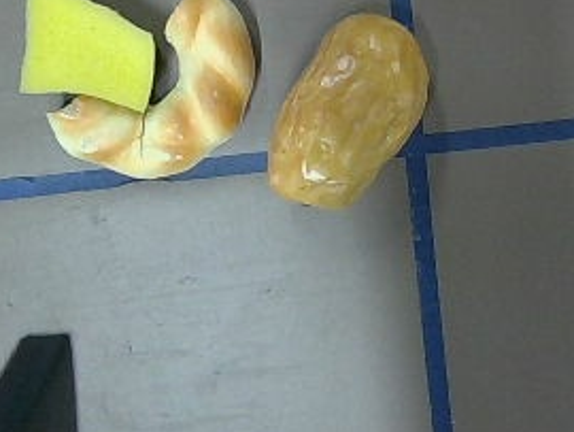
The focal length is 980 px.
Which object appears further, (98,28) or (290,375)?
(290,375)

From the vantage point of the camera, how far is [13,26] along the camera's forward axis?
0.472 meters

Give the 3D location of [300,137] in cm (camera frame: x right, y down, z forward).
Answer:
(0.6, -3.4, 42.9)

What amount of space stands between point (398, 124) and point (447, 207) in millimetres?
67

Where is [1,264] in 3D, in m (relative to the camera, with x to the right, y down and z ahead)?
(-0.141, 0.024, 0.494)

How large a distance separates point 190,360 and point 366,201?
0.118 meters

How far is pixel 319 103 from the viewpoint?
427 millimetres

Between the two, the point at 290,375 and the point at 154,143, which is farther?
the point at 290,375

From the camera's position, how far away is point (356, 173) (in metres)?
0.428

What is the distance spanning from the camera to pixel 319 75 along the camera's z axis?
0.431 m

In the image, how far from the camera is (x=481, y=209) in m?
0.478

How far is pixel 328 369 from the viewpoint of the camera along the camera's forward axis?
0.495m

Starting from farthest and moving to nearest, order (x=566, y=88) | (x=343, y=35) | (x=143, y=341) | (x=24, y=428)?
(x=143, y=341)
(x=566, y=88)
(x=343, y=35)
(x=24, y=428)

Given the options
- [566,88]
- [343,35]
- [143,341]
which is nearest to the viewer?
[343,35]

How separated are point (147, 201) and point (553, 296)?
203mm

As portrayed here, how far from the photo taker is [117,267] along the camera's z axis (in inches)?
19.35

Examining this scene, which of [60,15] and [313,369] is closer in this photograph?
[60,15]

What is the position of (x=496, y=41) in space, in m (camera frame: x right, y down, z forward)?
(0.100, -0.083, 0.462)

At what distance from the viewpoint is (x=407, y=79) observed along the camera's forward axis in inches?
16.91

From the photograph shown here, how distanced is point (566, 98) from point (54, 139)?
0.249 m

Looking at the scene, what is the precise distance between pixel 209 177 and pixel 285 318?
0.078 m

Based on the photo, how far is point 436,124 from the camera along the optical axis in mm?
472
